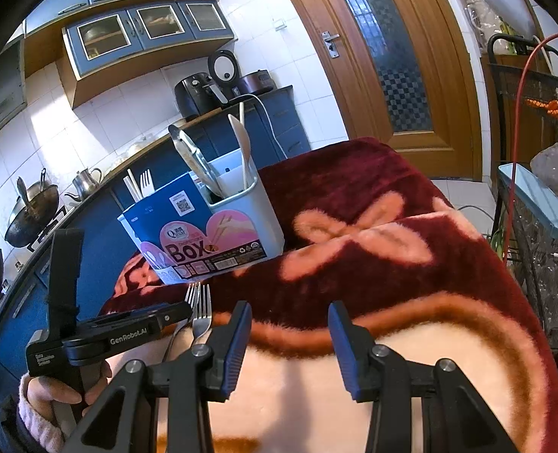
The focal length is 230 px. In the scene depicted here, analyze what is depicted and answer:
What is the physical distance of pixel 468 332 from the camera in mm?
97

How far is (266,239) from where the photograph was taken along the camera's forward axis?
24.8 centimetres

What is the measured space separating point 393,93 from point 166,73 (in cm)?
140.1

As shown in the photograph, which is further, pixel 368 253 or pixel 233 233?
pixel 233 233

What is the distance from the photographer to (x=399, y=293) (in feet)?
0.48

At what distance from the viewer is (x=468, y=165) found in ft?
3.38

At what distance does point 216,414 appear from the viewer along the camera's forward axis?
12.1cm

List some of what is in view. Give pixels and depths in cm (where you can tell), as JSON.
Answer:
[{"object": "forks", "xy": [199, 310], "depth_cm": 21.6}, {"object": "wire rack", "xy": [533, 227]}, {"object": "wok", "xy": [30, 212]}, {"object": "wooden door", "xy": [386, 61], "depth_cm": 94.1}]

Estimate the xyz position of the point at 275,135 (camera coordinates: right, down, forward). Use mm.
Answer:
(-21, -528, 1276)

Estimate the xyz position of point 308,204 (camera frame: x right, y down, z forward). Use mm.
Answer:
(39, -30, 310)

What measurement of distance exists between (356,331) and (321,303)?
0.270 feet

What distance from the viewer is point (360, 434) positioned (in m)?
0.08

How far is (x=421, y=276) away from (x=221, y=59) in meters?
1.68

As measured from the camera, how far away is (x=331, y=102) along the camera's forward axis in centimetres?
129.4

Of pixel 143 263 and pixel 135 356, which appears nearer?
pixel 135 356

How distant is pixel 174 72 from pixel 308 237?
5.229ft

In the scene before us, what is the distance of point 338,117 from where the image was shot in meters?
1.34

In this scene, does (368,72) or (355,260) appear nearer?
(355,260)
